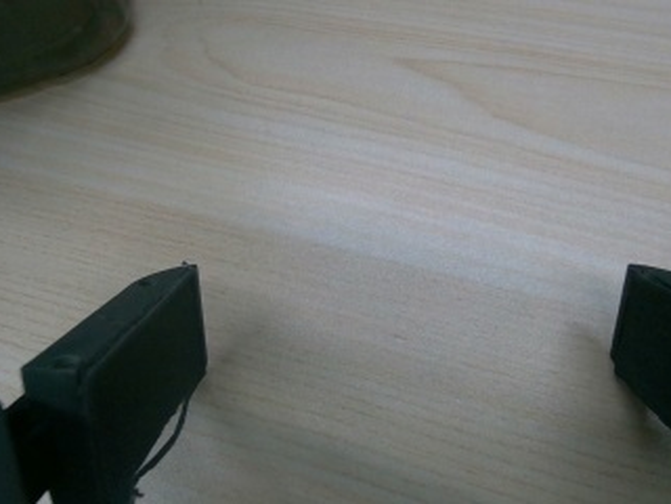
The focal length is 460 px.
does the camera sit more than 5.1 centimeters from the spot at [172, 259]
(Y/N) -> Y.
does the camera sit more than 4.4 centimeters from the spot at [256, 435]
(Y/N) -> Y.
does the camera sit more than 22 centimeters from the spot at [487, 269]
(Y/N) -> N.
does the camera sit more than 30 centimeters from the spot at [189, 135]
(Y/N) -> N.
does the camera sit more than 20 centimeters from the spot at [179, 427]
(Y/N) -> N.
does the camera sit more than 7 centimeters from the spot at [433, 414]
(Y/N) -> Y.
